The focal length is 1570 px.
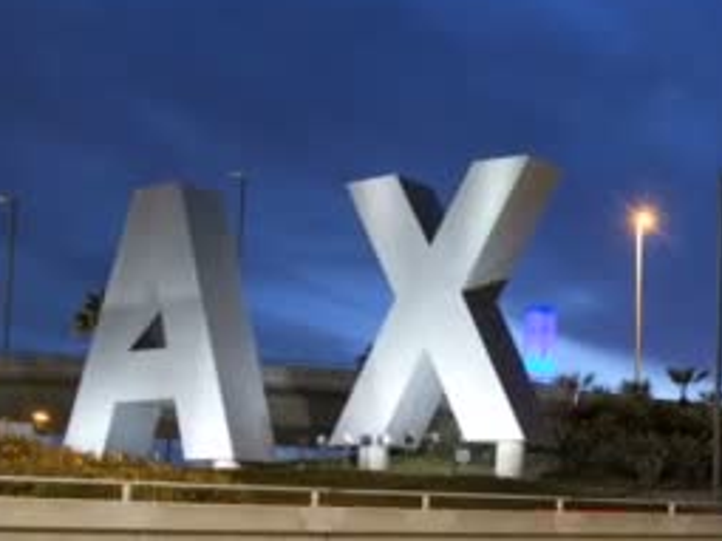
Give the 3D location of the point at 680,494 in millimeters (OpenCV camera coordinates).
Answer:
(9947, 6953, 47910)

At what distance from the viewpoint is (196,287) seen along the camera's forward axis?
40010 mm

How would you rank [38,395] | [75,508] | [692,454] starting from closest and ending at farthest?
[75,508] → [692,454] → [38,395]

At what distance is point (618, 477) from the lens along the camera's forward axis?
49.4 meters

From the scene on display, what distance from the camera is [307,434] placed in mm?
66567

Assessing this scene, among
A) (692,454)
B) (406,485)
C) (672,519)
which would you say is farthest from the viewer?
(692,454)

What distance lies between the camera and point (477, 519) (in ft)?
92.0

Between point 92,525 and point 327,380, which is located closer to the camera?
point 92,525

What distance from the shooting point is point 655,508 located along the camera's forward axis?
40.8 metres

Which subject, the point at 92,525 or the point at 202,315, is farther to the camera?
the point at 202,315

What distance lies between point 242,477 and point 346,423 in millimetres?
8453

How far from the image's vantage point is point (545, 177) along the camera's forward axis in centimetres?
4138

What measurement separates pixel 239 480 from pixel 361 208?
1200 centimetres

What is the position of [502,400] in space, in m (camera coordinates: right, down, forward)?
(3.69, 3.39, 40.62)

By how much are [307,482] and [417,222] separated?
343 inches

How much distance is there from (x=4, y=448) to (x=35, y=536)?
1128 cm

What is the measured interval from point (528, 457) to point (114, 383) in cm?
1267

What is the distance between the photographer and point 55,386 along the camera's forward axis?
6498cm

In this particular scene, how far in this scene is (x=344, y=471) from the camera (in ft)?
133

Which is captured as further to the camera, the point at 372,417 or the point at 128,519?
the point at 372,417

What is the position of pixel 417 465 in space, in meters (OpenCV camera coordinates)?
(1.63, 5.63, 44.96)

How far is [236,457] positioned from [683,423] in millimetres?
25663

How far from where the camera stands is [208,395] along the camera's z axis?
130ft
